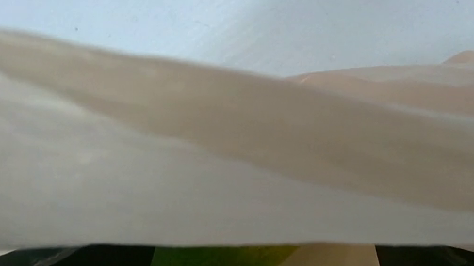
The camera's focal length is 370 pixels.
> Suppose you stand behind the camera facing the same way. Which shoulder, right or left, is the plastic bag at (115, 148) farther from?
Right
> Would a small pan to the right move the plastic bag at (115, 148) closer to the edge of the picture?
Yes
